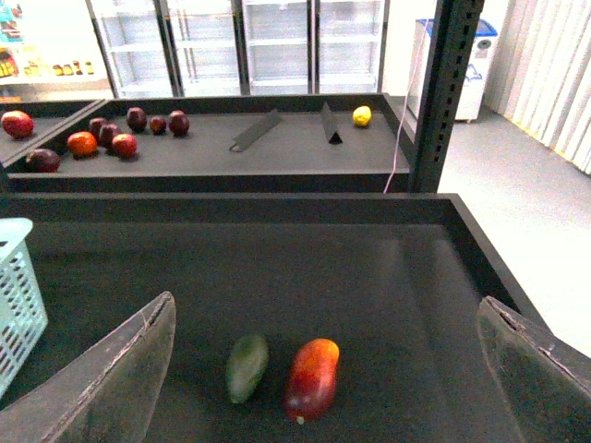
> How far off is the point at (365,158) from whoever took this picture? No need to be exact.
Around 1132 millimeters.
> Give me the range from the camera to the dark green avocado seen at (247,365). No need to be exact.
Maybe 492 millimeters.
> Compare the point at (420,355) with the point at (380,261): which one is closer to the camera?
The point at (420,355), by the look of it.
> distance camera the point at (22,226)
No need to be exact.
Close to 497 millimeters.
> Can you tell how far the point at (2,327) is from the camera? No need to be exact.
Maybe 483 millimeters.
> How far into the scene is the point at (375,356), counting from the camera? No need to be exact.
Roughly 545 millimeters.
